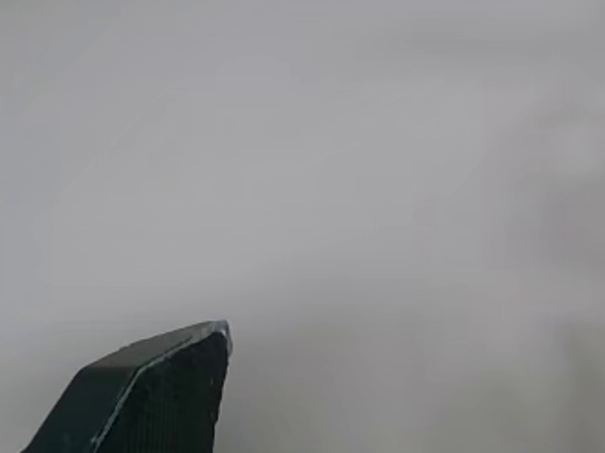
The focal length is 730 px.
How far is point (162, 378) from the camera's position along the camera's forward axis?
0.263ft

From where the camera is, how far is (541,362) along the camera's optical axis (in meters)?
0.169

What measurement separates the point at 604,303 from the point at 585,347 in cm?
1.5

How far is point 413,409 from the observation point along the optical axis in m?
0.167

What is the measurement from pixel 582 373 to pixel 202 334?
0.108 meters

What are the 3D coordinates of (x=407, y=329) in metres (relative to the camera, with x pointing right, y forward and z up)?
(0.027, 0.183, -0.026)

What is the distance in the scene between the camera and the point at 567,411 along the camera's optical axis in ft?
0.520

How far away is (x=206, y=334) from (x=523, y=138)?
0.161 metres

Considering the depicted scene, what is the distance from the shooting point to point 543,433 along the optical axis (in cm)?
15.6

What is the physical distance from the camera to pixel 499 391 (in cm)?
16.6

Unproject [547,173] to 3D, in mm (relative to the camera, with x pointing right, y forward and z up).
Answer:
(74, 214, 16)

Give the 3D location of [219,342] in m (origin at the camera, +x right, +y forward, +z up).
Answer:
(-0.011, 0.099, -0.016)

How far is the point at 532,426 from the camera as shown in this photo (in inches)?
6.22

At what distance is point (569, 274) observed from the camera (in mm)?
186

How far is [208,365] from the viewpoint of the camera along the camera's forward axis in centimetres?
9.5
